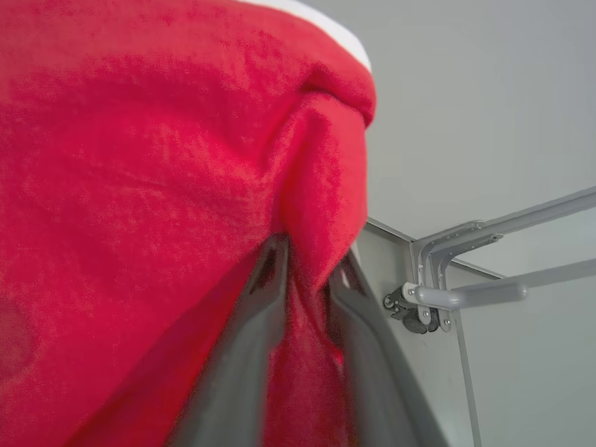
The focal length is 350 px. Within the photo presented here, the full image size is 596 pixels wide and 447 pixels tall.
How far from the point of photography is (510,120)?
0.502 meters

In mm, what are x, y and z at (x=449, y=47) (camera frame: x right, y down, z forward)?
(192, -224, 435)

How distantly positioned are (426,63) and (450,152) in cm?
17.5

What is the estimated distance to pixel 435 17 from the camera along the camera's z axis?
0.401 m

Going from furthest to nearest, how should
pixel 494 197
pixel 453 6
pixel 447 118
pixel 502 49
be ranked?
pixel 494 197 → pixel 447 118 → pixel 502 49 → pixel 453 6

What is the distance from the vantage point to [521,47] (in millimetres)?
417

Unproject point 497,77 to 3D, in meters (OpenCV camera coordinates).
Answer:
(0.269, -0.198, 0.457)

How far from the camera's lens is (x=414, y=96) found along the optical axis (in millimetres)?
501

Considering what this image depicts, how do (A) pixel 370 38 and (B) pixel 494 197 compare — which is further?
(B) pixel 494 197

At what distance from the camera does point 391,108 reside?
52.3 centimetres

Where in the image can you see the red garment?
(69,185)

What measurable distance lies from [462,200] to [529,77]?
295 mm

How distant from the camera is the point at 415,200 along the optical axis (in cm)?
71.8

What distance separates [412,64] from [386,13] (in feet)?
0.271

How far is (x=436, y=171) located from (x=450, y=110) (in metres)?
0.138

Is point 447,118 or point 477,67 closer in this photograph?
point 477,67

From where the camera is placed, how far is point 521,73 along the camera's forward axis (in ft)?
1.451

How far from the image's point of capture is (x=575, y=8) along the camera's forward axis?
0.359 m
